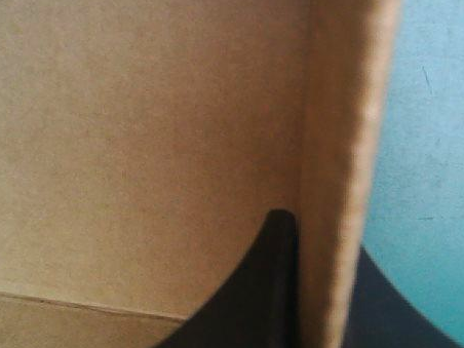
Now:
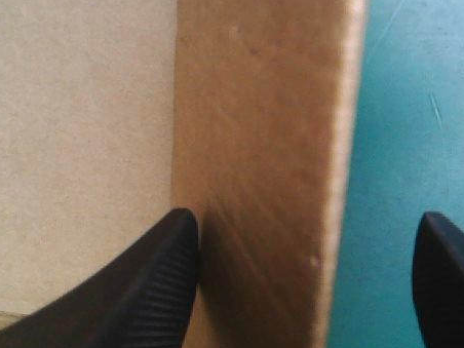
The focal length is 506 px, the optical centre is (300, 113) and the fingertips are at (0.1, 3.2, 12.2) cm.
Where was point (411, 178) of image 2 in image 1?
[411, 132]
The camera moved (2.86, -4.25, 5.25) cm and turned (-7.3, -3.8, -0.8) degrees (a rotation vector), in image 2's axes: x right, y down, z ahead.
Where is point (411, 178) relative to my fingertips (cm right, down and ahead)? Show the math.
Same point in image 1: (411, 132)
Lens distortion: small
Without the rotation = (411, 132) rotated by (7.3, 3.8, 0.8) degrees = (447, 69)
Shift in y = 69 − 178 = -109 px
Pixels from centre = 69 − 113 = -44 px
Depth = (focal length × move down − pixels from centre × move ahead) ÷ shift = (506 × (-4.25) − (-44) × 5.25) ÷ (-109) = (-2150.5 − (-231)) ÷ (-109) = -1919.5 ÷ (-109) = 17.6 cm
Right of the camera = (x − centre x) × depth ÷ focal length = (411 − 300) × 17.6 ÷ 506 = 3.9 cm
Down from the camera = (y − centre y) × depth ÷ focal length = (178 − 113) × 17.6 ÷ 506 = 2.3 cm
From the fingertips = (right, down, depth) − fingertips = (3.9, 2.3, 17.6) − (0.1, 3.2, 12.2) = (3.8, -0.9, 5.4) cm
Would closing now pinch that exact spot? no
